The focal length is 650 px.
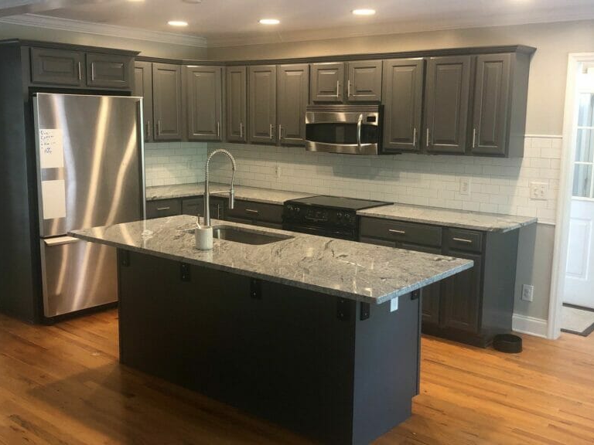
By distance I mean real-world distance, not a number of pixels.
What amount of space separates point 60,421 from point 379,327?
5.74 feet

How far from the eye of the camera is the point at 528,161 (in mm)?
4769

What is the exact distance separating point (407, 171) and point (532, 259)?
1232 mm

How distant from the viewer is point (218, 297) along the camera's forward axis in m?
3.59

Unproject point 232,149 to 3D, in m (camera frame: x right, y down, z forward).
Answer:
(-0.66, -0.75, 6.70)

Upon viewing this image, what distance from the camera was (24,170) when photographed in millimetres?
4807

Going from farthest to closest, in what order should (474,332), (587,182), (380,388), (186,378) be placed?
1. (587,182)
2. (474,332)
3. (186,378)
4. (380,388)

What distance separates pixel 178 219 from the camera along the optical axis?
4512 millimetres

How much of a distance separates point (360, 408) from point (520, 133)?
8.52 ft

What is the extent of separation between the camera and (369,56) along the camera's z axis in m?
5.12

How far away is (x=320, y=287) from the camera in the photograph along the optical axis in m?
2.80

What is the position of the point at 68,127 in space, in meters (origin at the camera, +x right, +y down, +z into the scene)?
(-1.71, -0.71, 4.87)

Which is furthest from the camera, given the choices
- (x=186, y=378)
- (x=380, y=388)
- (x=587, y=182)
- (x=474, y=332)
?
(x=587, y=182)

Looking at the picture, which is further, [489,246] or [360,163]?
[360,163]

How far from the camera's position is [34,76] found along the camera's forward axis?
4735 millimetres

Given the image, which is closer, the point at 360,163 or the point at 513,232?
the point at 513,232

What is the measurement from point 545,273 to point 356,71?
214 centimetres

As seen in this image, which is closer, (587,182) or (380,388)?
(380,388)

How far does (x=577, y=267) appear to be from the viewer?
5.60 m

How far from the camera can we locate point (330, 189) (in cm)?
596

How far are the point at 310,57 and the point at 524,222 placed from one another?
2.24m

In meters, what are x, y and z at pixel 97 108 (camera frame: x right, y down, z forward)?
(-1.54, -0.88, 5.02)

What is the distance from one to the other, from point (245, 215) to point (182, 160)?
120 cm
